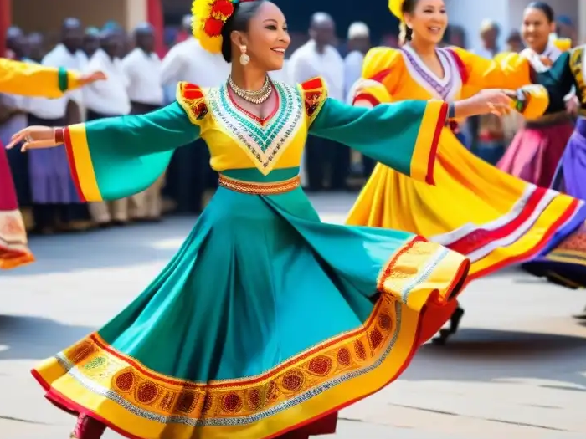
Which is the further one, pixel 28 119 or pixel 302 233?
pixel 28 119

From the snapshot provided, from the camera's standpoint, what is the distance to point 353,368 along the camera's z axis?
16.8 ft

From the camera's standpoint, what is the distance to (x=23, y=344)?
8320 mm

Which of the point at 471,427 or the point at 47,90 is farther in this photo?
the point at 47,90

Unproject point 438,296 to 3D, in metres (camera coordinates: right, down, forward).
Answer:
(0.42, 0.22, 5.09)

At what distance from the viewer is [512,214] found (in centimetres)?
785

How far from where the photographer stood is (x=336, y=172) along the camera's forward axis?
58.7ft

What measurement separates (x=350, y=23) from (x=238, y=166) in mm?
19548

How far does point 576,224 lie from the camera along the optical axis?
25.9ft

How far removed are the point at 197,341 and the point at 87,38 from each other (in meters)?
9.47

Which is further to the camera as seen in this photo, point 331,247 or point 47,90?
point 47,90

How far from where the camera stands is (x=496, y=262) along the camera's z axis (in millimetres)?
7665

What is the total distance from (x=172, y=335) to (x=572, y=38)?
12.6 meters

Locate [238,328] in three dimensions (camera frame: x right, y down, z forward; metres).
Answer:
(-0.17, 0.33, 5.32)

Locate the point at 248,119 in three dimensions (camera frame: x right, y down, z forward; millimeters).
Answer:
(-139, -309, 5474)

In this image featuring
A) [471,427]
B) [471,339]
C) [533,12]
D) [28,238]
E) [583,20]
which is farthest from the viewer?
[583,20]

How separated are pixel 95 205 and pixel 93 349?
9327 millimetres

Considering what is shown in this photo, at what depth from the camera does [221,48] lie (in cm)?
567

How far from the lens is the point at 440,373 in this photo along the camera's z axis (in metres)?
7.35

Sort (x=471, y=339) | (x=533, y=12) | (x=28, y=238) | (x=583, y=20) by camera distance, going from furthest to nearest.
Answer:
(x=583, y=20), (x=28, y=238), (x=533, y=12), (x=471, y=339)

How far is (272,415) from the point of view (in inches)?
201

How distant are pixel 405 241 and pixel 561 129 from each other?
5035mm

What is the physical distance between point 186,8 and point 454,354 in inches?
684
